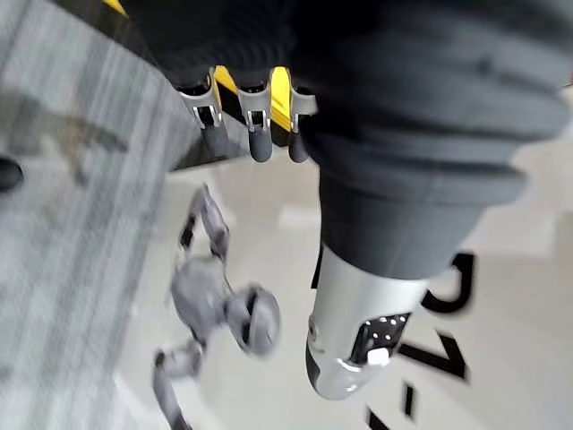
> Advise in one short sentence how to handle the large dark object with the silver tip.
Hold it by its dark body and avoid knocking or scratching the shiny tip.
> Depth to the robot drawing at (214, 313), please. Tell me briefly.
I'd estimate 33.0 centimeters.
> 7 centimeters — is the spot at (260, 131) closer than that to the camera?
nope
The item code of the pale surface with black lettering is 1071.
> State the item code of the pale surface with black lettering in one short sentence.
The item code of the pale surface is 1071.
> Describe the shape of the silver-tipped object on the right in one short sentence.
It is roughly cylindrical with a rounded end.
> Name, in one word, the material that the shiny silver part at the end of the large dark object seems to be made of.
Metal
